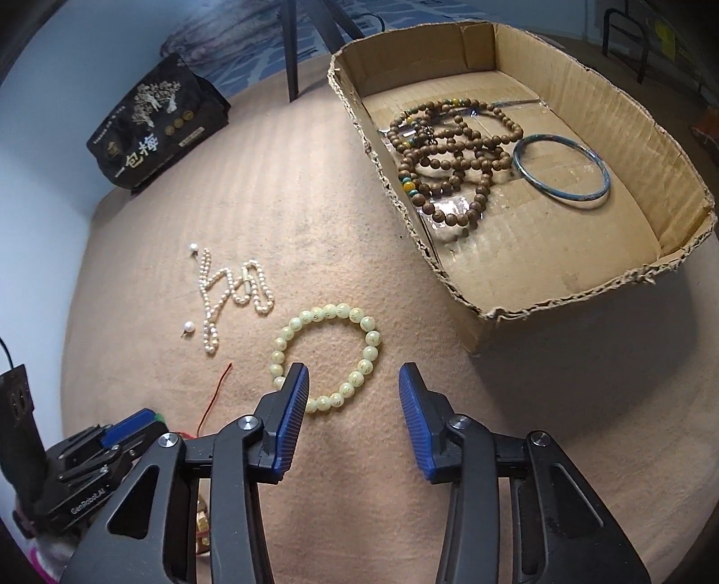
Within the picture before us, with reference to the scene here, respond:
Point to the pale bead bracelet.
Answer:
(326, 357)

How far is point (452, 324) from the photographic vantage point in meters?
0.130

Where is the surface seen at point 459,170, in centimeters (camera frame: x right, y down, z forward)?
(6.5, -7.8, 14.8)

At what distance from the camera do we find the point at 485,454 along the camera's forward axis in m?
0.060

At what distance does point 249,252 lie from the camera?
193 mm

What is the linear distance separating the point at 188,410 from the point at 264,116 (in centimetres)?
33.1

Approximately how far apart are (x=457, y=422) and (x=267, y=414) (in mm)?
61

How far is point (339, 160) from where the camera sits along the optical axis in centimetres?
19.7

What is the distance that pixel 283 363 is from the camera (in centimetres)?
15.3

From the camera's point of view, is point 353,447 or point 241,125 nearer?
point 353,447

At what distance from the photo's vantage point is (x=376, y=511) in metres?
0.109

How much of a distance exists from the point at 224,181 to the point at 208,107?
168 millimetres

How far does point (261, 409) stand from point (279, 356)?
0.219 ft

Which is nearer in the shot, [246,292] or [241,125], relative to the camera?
[246,292]

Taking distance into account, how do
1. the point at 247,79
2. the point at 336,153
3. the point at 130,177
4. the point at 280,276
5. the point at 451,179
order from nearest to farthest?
1. the point at 451,179
2. the point at 280,276
3. the point at 336,153
4. the point at 130,177
5. the point at 247,79

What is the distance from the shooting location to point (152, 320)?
213 mm

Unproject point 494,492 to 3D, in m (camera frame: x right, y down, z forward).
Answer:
(0.033, 0.046, 0.047)

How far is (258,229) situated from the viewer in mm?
198
